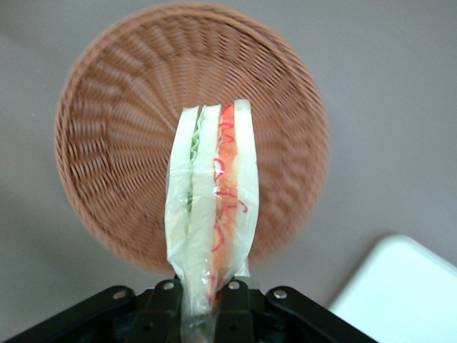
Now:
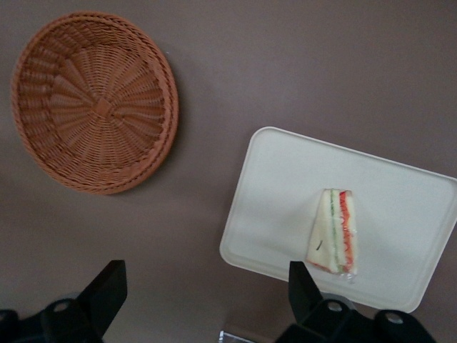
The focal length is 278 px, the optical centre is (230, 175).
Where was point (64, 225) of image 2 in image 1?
[75, 281]
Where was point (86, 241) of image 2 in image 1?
hidden
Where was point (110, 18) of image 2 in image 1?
[267, 34]
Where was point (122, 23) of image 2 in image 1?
[282, 49]
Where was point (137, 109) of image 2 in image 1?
hidden
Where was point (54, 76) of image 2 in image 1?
[133, 78]
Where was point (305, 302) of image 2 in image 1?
on the gripper
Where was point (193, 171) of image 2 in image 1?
[286, 263]
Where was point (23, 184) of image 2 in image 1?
[31, 209]
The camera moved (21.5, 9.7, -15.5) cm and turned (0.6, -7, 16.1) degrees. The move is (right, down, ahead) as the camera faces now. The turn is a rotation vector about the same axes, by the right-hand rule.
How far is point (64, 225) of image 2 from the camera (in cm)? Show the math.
In image 1: (75, 281)
Lens distortion: small
Corrected for the turn = (75, 281) rotated by (-0.6, 7, -16.1) degrees = (149, 311)
Shift in y = 311 − 225 = 86 px
Pixels from centre = 311 − 175 = 136 px
Depth = (focal length × move down − pixels from centre × move ahead) / shift = (278 × 9.7 − 136 × (-15.5)) / 86 = (2696.6 − (-2108)) / 86 = 4804.6 / 86 = 55.9 cm
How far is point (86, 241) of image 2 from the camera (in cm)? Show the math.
In image 1: hidden, so can't triangulate
Estimated depth ≈ 55.4 cm
